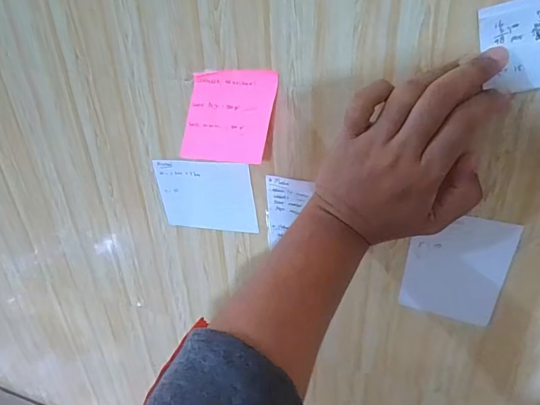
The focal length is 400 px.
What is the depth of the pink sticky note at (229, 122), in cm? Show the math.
Endpoints: (186, 117), (271, 117)
Physical size ≈ 6.8 cm
Size in the image = 271 − 186 = 85 px
Distance from the camera = focal length × physical size / size in the image = 400 × 6.8 / 85 = 32.0 cm
